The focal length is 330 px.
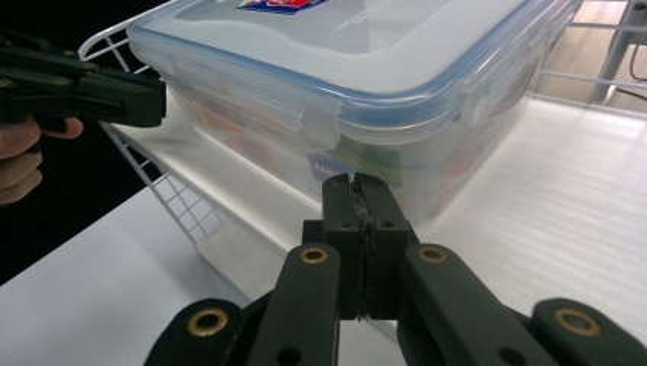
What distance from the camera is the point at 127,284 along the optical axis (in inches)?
15.61

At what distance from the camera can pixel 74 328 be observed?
0.369 m

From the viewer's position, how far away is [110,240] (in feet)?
1.501

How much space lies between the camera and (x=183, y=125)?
229 mm

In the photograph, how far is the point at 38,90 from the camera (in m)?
0.171

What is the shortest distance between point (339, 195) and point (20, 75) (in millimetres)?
195

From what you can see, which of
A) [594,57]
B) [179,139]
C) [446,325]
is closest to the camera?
[446,325]

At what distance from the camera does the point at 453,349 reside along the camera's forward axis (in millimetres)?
48

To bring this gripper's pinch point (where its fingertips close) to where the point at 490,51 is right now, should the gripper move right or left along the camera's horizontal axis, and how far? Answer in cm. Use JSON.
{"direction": "right", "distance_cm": 4.5}

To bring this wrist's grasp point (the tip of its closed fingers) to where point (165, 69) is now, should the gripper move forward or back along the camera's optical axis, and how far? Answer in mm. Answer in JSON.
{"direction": "forward", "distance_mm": 73}

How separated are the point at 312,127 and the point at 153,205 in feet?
1.519

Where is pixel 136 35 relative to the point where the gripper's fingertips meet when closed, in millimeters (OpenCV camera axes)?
(-118, -93, 81)

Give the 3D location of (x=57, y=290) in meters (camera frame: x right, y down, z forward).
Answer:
(-0.333, 0.135, 0.412)

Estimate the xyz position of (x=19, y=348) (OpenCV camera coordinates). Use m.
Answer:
(-0.334, 0.183, 0.364)

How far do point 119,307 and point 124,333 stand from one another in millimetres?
36

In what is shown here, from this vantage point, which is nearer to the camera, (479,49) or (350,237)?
(350,237)

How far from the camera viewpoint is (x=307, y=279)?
62mm

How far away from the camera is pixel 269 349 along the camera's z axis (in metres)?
0.046

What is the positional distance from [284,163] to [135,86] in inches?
4.11

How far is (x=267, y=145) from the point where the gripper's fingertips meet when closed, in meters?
0.076

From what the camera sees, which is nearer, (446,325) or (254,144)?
(446,325)

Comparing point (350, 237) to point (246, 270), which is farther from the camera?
point (246, 270)

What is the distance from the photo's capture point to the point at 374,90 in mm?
91

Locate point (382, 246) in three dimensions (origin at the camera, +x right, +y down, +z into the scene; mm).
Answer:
(14, 15, 78)

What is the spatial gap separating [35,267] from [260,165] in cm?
45.6

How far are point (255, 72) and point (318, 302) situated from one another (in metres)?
0.090

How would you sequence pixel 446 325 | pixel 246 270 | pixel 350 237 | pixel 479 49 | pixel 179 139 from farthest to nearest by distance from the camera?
pixel 246 270 → pixel 179 139 → pixel 479 49 → pixel 350 237 → pixel 446 325
